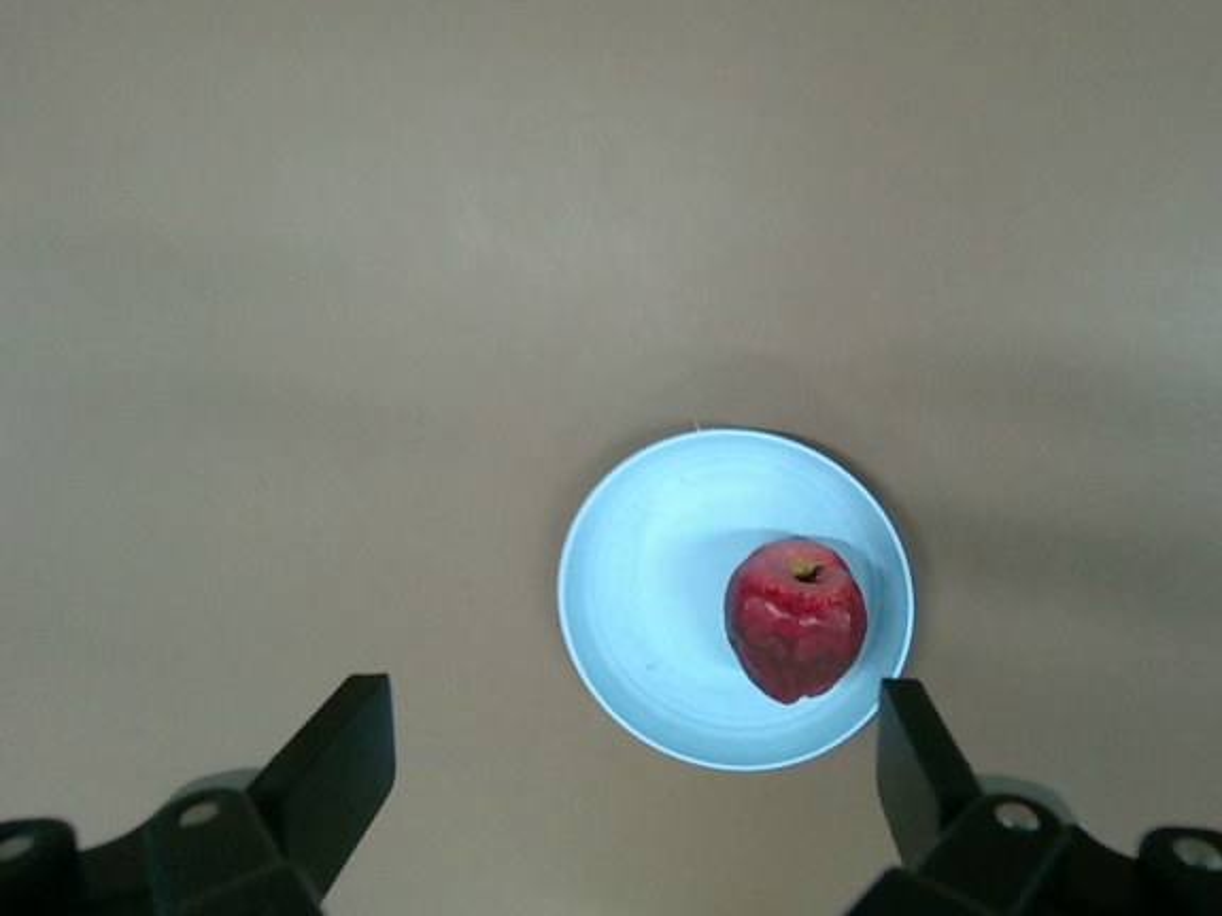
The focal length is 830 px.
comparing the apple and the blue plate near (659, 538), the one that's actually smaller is the apple.
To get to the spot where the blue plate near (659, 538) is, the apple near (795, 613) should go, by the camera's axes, 70 mm to the left, 27 mm up and 68 mm forward.
